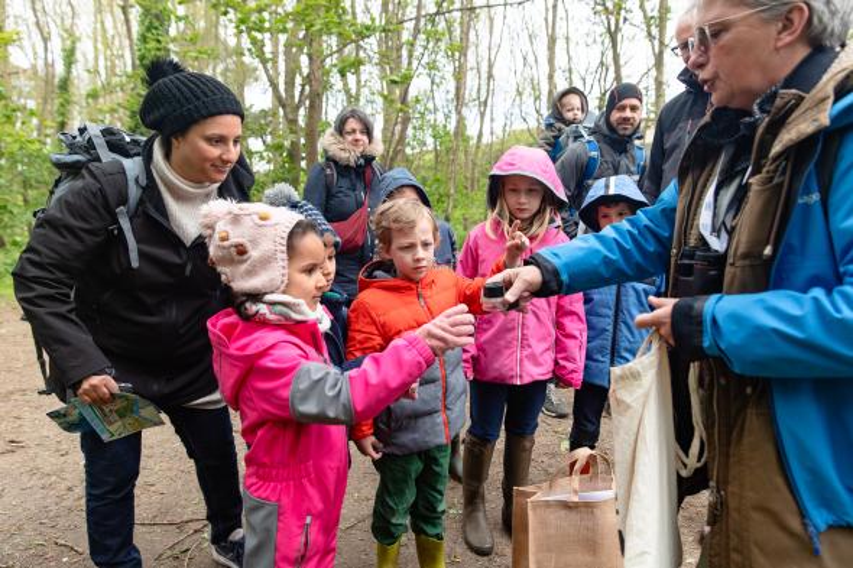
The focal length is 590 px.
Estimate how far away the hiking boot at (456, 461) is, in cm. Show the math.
Edge pixels: (458, 434), (457, 482)
Real size ≈ 32.1 cm
Apparent size = √((458 − 457)² + (482 − 434)²) = 48 px
Distance from the camera = focal length × real size / apparent size = 590 × 32.1 / 48 = 394.6 cm
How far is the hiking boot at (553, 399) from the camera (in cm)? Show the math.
Edge pixels: (552, 382), (552, 418)
Real size ≈ 30.7 cm
Apparent size = 418 − 382 = 36 px
Distance from the camera = focal length × real size / apparent size = 590 × 30.7 / 36 = 503.1 cm
